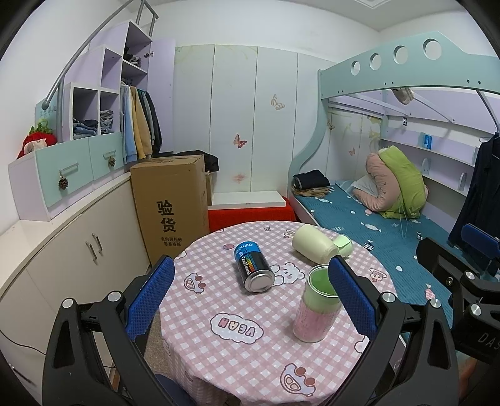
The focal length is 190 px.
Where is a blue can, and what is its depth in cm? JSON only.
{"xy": [252, 266], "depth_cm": 36.8}
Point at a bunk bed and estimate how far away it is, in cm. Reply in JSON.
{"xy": [375, 218], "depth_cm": 128.4}
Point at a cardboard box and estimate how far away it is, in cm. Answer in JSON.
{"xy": [170, 203], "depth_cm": 111.8}
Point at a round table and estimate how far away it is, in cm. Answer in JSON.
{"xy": [218, 343], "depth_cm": 26.1}
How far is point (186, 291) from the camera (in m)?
0.37
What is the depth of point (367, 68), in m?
0.84
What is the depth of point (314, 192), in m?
1.67
